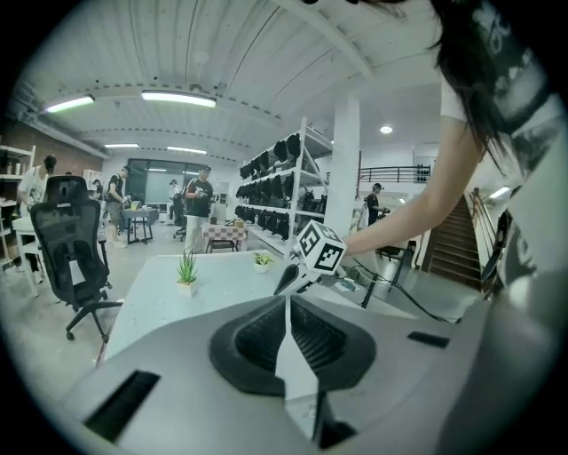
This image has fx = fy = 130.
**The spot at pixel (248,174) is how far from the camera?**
~2.40 m.

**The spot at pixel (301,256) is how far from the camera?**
~0.28 m.

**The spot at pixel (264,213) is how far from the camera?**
~1.74 m.

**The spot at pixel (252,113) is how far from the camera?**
~2.08 m.

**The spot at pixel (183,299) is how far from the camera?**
~0.29 m.

